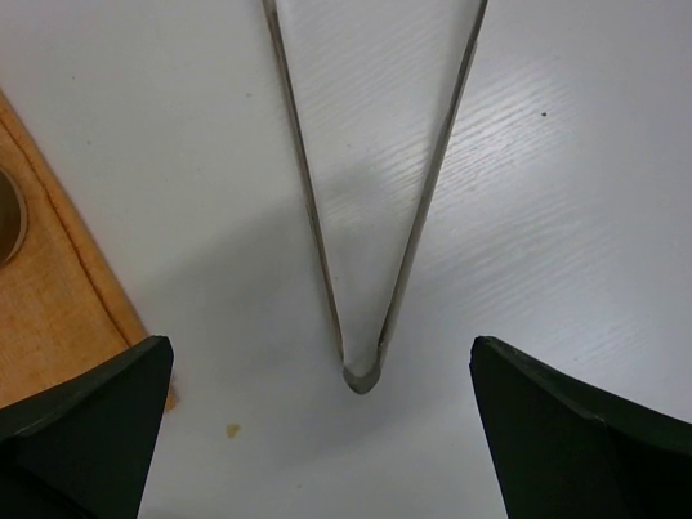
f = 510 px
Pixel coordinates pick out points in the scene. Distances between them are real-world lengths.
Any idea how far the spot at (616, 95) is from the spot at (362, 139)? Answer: 5.2 inches
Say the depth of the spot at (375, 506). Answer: 11.7 inches
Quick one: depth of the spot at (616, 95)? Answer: 10.5 inches
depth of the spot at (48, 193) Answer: 10.9 inches
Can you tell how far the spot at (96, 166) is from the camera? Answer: 11.1 inches
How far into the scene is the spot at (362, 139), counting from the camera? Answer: 10.8 inches
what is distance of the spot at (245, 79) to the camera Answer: 10.8 inches
